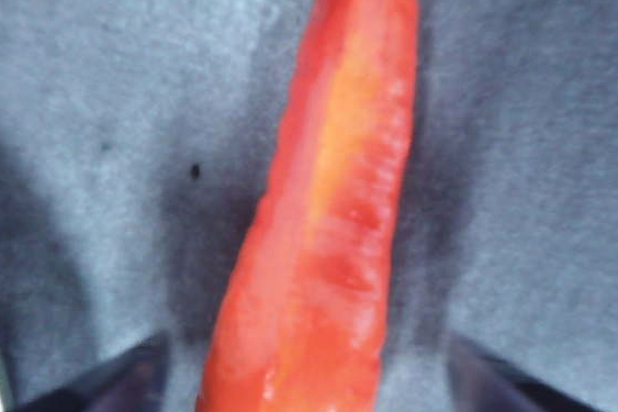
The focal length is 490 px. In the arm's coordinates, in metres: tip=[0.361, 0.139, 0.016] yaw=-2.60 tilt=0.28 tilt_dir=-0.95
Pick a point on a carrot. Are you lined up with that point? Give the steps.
Carrot: at (317, 251)
Going straight down, the gripper lands at: (309, 343)
Gap right in the picture ~ 0.003 m
Gap up in the picture ~ 0.028 m
Picture right, in the arm's axes = (cos(yaw), sin(yaw)) = (cos(-2.60), sin(-2.60)) = (-0.857, -0.516)
Picture up, in the arm's axes = (-sin(yaw), cos(yaw)) = (0.516, -0.857)
Move = gap right * picture right + gap up * picture up = 0.003 * (-0.857, -0.516) + 0.028 * (0.516, -0.857) = (0.012, -0.026) m
Target = tip + move = (0.361, 0.139) + (0.012, -0.026) = (0.373, 0.113) m
Length of the move = sqrt(0.012**2 + (-0.026)**2) = 0.029 m
Lined up (within 0.02 m)? 0.029 >= 0.02, so no
